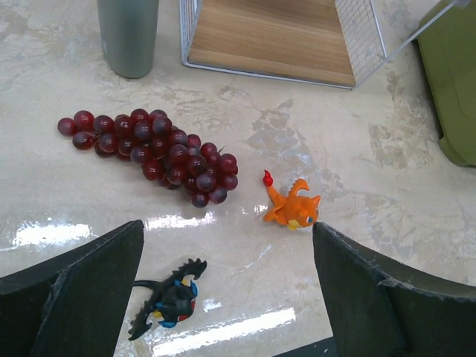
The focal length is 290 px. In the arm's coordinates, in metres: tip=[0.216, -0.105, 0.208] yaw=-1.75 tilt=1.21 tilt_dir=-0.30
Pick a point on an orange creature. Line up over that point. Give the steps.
Orange creature: pixel (294, 211)
Spot straight below the gripper: (176, 259)
Offset right in the image ≈ 0.127 m
Offset up in the image ≈ 0.055 m
Image right, in the arm's axes = (cos(yaw), sin(yaw)) = (cos(-1.75), sin(-1.75)) = (-0.178, -0.984)
Image up, in the arm's axes = (-sin(yaw), cos(yaw)) = (0.984, -0.178)
Move = offset right × image right + offset up × image up = 0.127 × (-0.178, -0.984) + 0.055 × (0.984, -0.178) = (0.032, -0.135) m
New position = tip + move = (0.216, -0.105) + (0.032, -0.135) = (0.248, -0.240) m
Length of the move = √(0.032² + (-0.135)²) = 0.139 m
Lined up already (within 0.02 m)? 0.139 ≥ 0.02, so no
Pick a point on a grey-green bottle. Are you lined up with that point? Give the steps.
Grey-green bottle: pixel (128, 21)
Spot straight below the gripper: (176, 259)
Offset right in the image ≈ -0.077 m
Offset up in the image ≈ 0.220 m
Image right, in the arm's axes = (cos(yaw), sin(yaw)) = (cos(-1.75), sin(-1.75)) = (-0.178, -0.984)
Image up, in the arm's axes = (-sin(yaw), cos(yaw)) = (0.984, -0.178)
Move = offset right × image right + offset up × image up = -0.077 × (-0.178, -0.984) + 0.220 × (0.984, -0.178) = (0.230, 0.037) m
New position = tip + move = (0.216, -0.105) + (0.230, 0.037) = (0.446, -0.068) m
Length of the move = √(0.230² + 0.037²) = 0.233 m
Lined up (within 0.02 m)? 0.233 ≥ 0.02, so no
